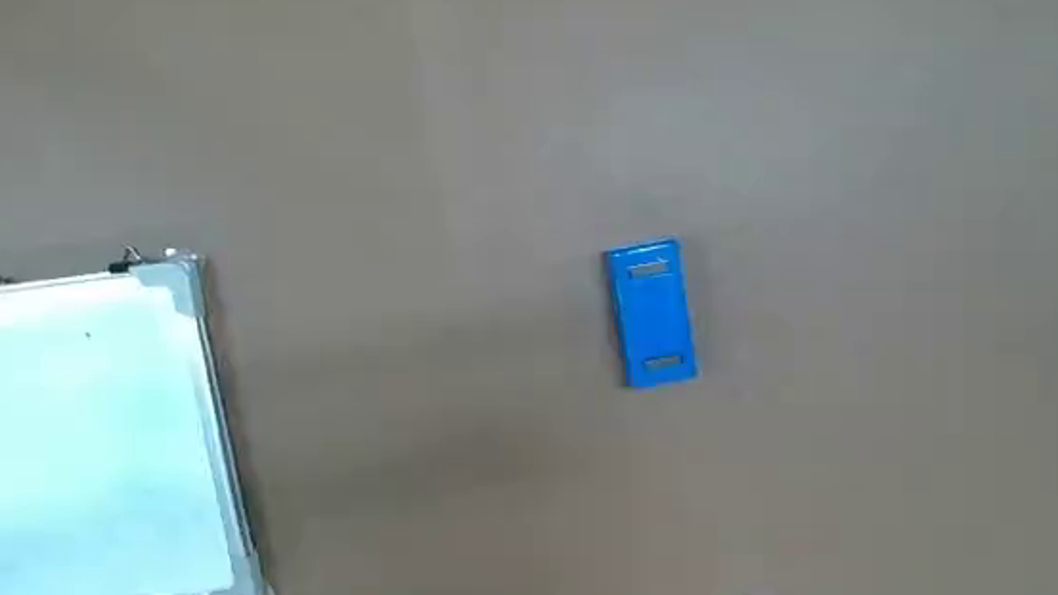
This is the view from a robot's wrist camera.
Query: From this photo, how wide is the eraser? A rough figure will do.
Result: 6 cm.
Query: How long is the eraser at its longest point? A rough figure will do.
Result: 11 cm.
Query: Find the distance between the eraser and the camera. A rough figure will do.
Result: 56 cm.
